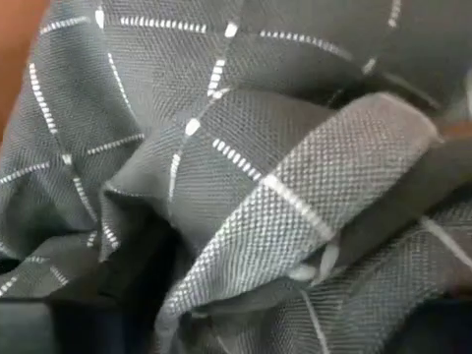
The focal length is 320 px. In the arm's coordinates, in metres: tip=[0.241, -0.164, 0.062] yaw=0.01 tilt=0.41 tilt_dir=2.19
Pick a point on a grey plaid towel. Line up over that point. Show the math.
Grey plaid towel: at (270, 177)
Spot straight below the gripper: (223, 235)
Gap right in the picture ≈ 0.017 m
Gap up in the picture ≈ 0.020 m
Picture right, in the arm's axes = (cos(yaw), sin(yaw)) = (cos(0.01), sin(0.01)) = (1.000, 0.010)
Picture up, in the arm's axes = (-sin(yaw), cos(yaw)) = (-0.010, 1.000)
Move = gap right · picture right + gap up · picture up = 0.017 · (1.000, 0.010) + 0.020 · (-0.010, 1.000) = (0.017, 0.020) m
Target = tip + move = (0.241, -0.164) + (0.017, 0.020) = (0.258, -0.144) m
Distance to move = √(0.017² + 0.020²) = 0.026 m
Lined up to begin with (within 0.02 m)? 0.026 ≥ 0.02, so no
